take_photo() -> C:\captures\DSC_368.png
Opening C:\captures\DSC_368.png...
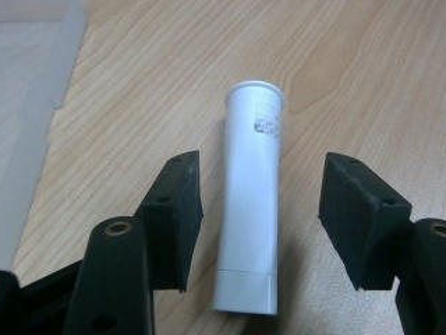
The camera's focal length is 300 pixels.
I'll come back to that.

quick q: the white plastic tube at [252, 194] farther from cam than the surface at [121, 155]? No
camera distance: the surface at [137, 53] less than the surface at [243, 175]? No
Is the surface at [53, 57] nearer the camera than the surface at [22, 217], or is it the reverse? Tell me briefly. Looks like the surface at [22, 217].
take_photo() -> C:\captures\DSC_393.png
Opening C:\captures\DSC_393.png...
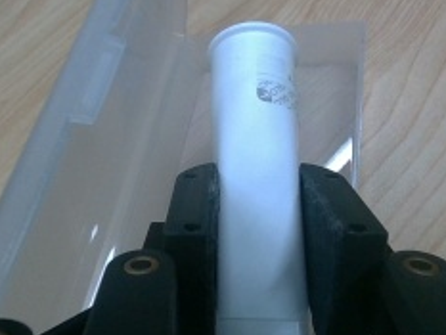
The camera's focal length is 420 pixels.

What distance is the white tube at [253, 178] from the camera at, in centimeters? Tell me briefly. I'd say 9.7 cm.
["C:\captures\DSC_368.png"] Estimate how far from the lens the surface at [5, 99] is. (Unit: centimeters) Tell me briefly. It's roughly 16.0 cm from the lens.
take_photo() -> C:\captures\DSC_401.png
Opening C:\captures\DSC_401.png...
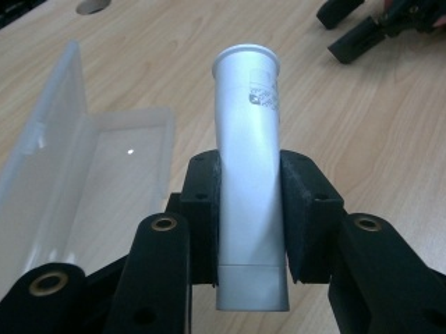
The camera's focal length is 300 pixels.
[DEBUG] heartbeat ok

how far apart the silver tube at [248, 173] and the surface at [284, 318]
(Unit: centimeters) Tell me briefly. Best guess: 10.9 cm.
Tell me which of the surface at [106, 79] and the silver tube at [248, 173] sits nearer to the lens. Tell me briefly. The silver tube at [248, 173] is closer.
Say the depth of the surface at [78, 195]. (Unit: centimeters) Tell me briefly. Roughly 22.8 cm.
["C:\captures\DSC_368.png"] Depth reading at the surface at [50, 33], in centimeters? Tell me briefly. It's 18.7 cm away.
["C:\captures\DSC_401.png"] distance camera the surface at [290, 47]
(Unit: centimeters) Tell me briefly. Roughly 29.9 cm from the viewpoint.
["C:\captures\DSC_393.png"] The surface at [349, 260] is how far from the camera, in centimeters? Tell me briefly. Approximately 7.4 cm.
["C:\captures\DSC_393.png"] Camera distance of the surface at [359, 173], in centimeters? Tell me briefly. About 14.5 cm.
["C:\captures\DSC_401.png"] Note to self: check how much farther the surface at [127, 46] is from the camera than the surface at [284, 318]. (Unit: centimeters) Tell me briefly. It's 17.5 cm farther away.
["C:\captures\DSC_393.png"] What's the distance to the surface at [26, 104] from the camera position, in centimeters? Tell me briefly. Close to 21.6 cm.
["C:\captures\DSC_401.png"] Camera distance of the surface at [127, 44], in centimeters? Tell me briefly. Roughly 34.4 cm.
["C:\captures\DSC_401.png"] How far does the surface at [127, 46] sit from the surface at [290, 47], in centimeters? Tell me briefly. Approximately 18.0 cm.
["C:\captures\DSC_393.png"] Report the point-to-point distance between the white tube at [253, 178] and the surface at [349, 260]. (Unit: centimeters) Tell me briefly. That's roughly 3.1 cm.
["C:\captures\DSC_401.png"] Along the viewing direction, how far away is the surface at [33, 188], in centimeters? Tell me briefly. Roughly 16.8 cm from the viewpoint.
